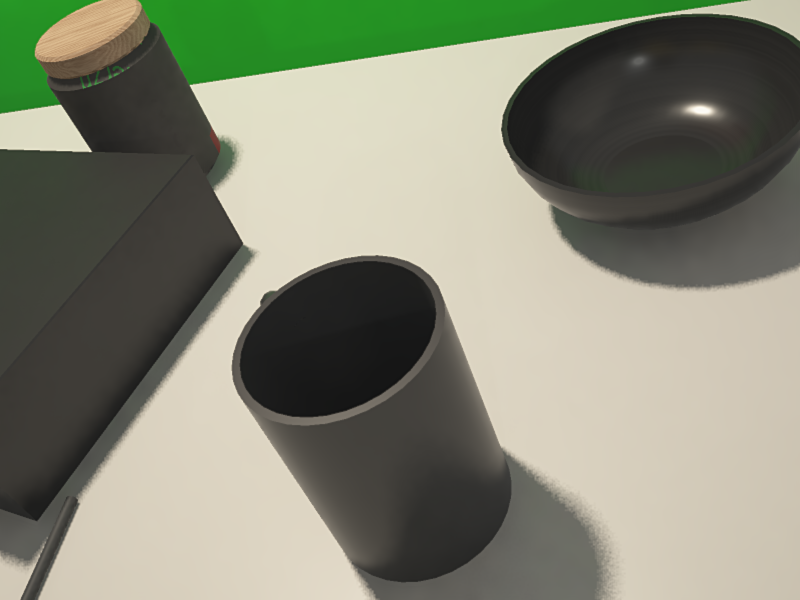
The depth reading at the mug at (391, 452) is 29.1 centimeters.
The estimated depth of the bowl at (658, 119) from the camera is 48.8 centimeters.
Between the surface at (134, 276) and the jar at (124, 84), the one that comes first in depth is the surface at (134, 276).
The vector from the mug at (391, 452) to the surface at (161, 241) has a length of 23.6 centimeters.
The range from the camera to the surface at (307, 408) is 35.6 centimeters.
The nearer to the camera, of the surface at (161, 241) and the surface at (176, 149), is the surface at (161, 241).
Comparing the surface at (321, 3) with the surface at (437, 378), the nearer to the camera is the surface at (437, 378).
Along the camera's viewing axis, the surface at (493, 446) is 33.9 centimeters out.
